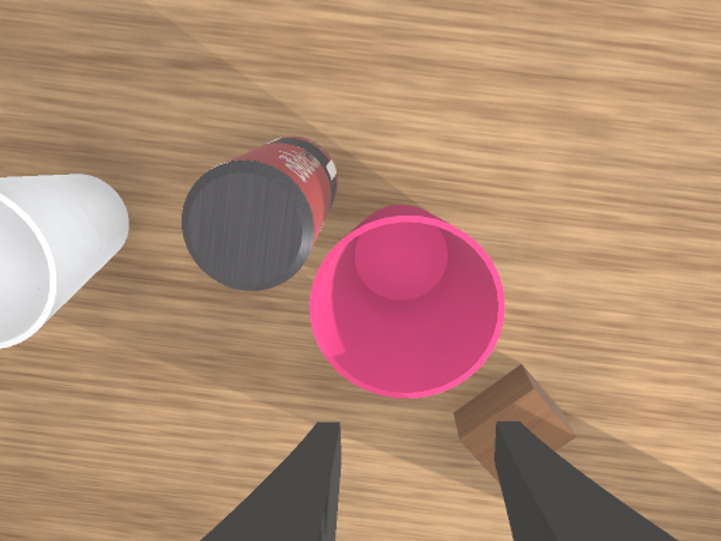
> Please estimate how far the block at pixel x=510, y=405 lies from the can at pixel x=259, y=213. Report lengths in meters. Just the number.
0.212
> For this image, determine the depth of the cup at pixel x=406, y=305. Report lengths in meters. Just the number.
0.367
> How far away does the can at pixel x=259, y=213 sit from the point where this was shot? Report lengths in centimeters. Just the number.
22.8
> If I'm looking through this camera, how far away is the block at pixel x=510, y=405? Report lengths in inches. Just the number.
14.1
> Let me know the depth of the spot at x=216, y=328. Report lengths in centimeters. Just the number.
38.9
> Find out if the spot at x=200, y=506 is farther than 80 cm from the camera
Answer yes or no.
No.
